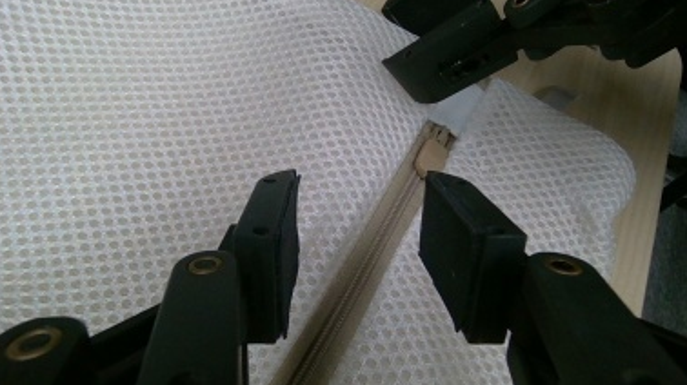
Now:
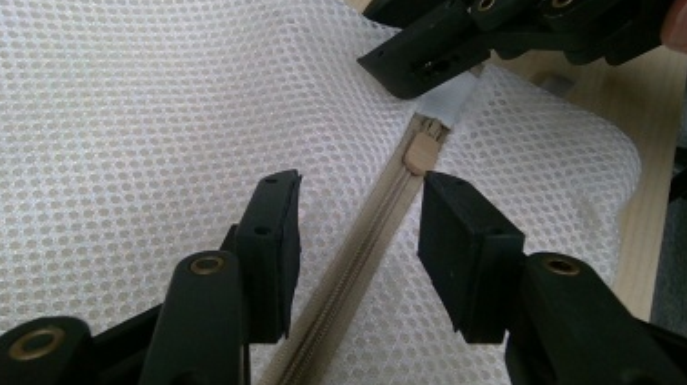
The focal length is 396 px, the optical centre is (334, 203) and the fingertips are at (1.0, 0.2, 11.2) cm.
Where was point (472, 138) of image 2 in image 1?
[477, 146]
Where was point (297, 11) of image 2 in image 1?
[315, 17]
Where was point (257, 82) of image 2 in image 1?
[276, 84]
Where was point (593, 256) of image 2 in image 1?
[590, 260]
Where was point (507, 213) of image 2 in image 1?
[510, 216]
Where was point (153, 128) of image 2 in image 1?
[166, 131]
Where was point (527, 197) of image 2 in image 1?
[529, 202]
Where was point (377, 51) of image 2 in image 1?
[404, 52]
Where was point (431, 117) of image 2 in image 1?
[441, 124]
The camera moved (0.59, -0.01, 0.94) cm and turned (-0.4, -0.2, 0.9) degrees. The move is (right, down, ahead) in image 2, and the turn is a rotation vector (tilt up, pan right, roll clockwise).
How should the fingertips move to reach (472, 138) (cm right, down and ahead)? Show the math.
Same point in image 1: (477, 146)
Lens distortion: small
Corrected for the turn = (477, 146) rotated by (0.4, 0.2, -0.9) degrees = (478, 141)
Disparity in x = 478 - 472 = 6 px, too small to triangulate
Estimated depth ≈ 14.5 cm
Right of the camera = (x - centre x) × depth / focal length = (472 - 334) × 14.5 / 396 = 5.1 cm
Down from the camera = (y - centre y) × depth / focal length = (138 - 203) × 14.5 / 396 = -2.4 cm
From the fingertips = (right, down, depth) - fingertips = (5.1, -2.4, 14.5) - (1.0, 0.2, 11.2) = (4.1, -2.6, 3.3) cm
Is that point where the fingertips would close? no
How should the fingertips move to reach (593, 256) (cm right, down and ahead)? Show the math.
Same point in image 1: (590, 260)
Lens distortion: small
Corrected for the turn = (590, 260) rotated by (0.4, 0.2, -0.9) degrees = (593, 253)
Disparity in y = 253 - 256 = -3 px, too small to triangulate
Estimated depth ≈ 13.4 cm
Right of the camera = (x - centre x) × depth / focal length = (593 - 334) × 13.4 / 396 = 8.8 cm
Down from the camera = (y - centre y) × depth / focal length = (256 - 203) × 13.4 / 396 = 1.8 cm
From the fingertips = (right, down, depth) - fingertips = (8.8, 1.8, 13.4) - (1.0, 0.2, 11.2) = (7.8, 1.6, 2.2) cm
Is that point where the fingertips would close? no
